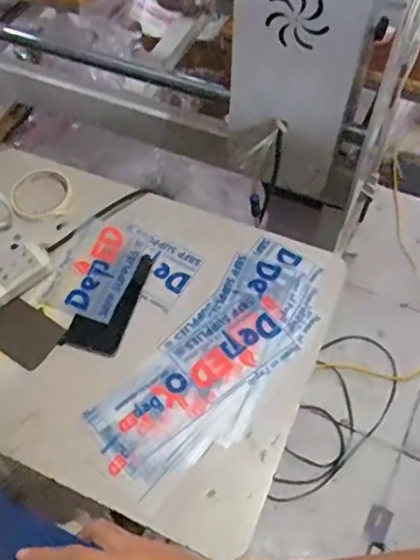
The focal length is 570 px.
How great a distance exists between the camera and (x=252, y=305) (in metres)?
0.72

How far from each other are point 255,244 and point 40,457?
1.220 ft

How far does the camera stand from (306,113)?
784 millimetres

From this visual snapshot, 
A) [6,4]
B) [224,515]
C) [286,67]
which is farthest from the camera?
[6,4]

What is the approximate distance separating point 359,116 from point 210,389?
421mm

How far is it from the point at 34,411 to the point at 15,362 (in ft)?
0.23

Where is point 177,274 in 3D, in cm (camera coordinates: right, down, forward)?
(-4.3, -0.7, 74.3)

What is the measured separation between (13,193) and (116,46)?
71.8 centimetres

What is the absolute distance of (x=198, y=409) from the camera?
644 millimetres

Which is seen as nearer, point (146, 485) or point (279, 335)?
point (146, 485)

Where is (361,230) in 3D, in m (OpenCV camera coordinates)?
(0.424, -0.140, 1.647)

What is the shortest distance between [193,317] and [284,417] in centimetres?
16.2

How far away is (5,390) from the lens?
66.0 cm

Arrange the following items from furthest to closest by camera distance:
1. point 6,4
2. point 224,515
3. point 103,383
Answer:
1. point 6,4
2. point 103,383
3. point 224,515

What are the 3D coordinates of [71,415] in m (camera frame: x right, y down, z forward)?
(-0.158, 0.155, 0.642)

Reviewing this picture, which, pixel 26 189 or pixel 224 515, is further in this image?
pixel 26 189

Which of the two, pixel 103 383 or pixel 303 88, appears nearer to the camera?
pixel 103 383

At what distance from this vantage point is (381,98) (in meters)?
0.76

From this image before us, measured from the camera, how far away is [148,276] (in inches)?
29.09

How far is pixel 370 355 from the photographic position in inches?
58.62

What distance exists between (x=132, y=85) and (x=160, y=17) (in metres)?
0.60

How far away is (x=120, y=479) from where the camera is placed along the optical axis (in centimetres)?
60.9

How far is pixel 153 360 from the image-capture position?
0.68m
